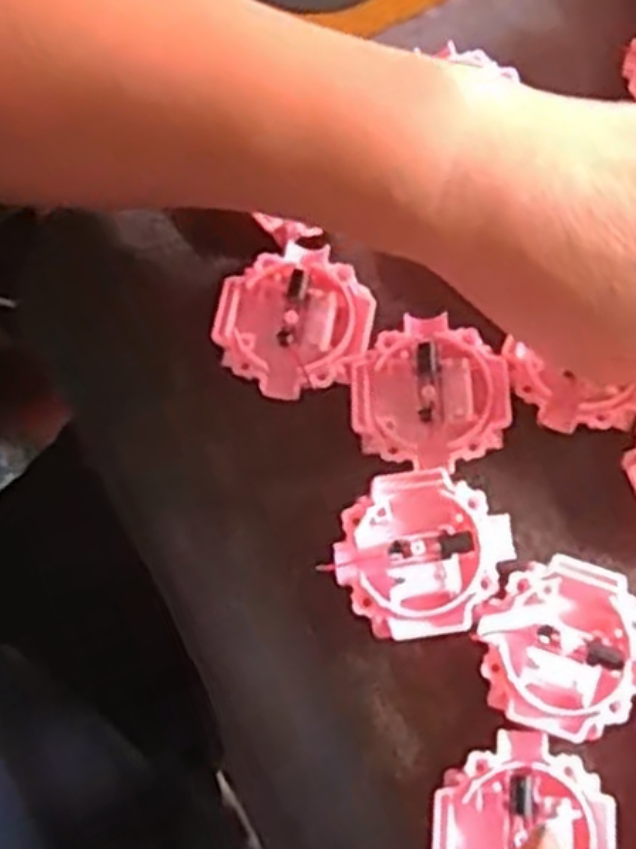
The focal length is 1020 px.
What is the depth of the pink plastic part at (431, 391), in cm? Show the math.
Edge pixels: (351, 391), (510, 391)
Physical size ≈ 5.4 cm
Size in the image = 510 - 351 = 159 px
Distance = focal length · physical size / size in the image = 1020 · 5.4 / 159 = 34.6 cm
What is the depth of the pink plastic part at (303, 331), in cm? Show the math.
Edge pixels: (213, 321), (373, 321)
Physical size ≈ 5.5 cm
Size in the image = 373 - 213 = 160 px
Distance = focal length · physical size / size in the image = 1020 · 5.5 / 160 = 35.1 cm
